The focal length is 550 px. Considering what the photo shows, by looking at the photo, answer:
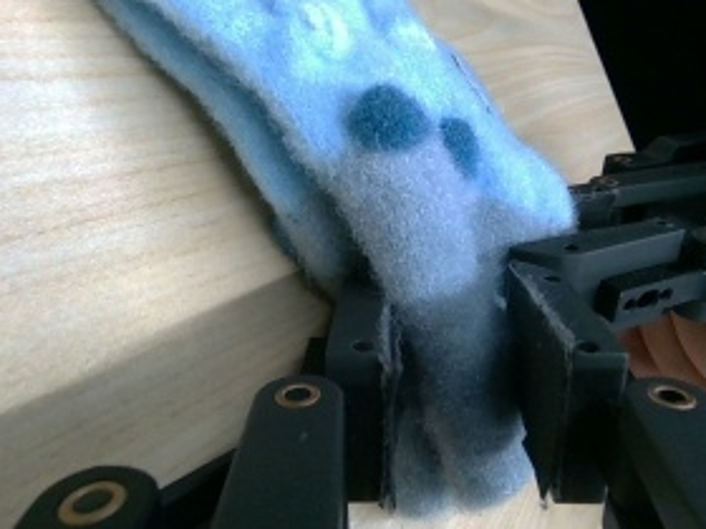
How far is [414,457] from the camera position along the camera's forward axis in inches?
3.55

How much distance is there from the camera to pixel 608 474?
2.58 inches

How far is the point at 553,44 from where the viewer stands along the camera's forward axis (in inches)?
11.54

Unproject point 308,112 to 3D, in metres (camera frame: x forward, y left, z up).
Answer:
(0.088, 0.007, 0.024)

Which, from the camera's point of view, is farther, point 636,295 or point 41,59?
point 636,295

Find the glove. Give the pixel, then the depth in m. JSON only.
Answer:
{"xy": [412, 162], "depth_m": 0.098}

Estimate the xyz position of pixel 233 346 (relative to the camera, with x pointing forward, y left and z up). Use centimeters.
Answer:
(8.8, 1.9, -1.3)

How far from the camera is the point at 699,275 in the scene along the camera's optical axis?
0.366ft

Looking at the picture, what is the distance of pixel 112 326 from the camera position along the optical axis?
75mm

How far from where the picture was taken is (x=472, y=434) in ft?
0.288

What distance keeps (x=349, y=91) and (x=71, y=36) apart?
0.042m

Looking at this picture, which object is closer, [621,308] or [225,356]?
[225,356]

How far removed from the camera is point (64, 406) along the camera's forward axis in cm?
6.8

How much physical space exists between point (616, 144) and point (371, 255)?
31.7 centimetres

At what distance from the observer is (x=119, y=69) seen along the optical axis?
3.45 inches

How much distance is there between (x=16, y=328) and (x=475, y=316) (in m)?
0.064

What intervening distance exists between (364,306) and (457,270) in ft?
0.061

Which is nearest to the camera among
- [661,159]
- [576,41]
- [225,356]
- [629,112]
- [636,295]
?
[225,356]
